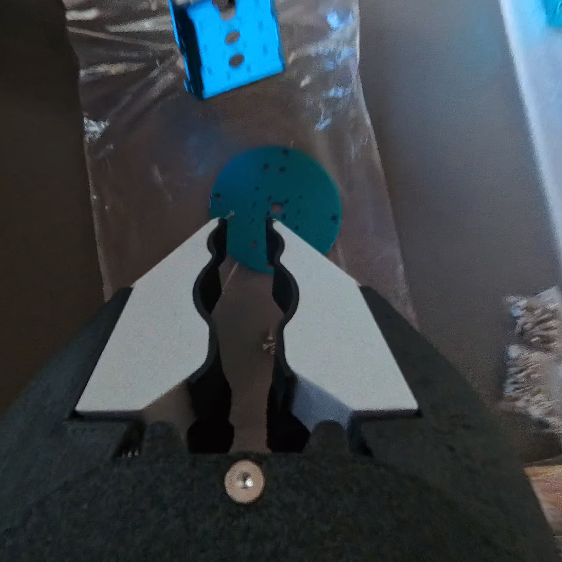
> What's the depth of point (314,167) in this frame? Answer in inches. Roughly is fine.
around 8 in
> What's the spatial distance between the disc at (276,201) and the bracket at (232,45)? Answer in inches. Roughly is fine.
around 3 in
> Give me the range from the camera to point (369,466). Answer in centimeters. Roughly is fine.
around 6 cm
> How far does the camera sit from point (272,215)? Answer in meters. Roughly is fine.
around 0.19 m
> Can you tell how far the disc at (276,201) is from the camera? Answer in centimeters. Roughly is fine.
around 19 cm
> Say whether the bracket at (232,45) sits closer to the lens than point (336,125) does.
yes
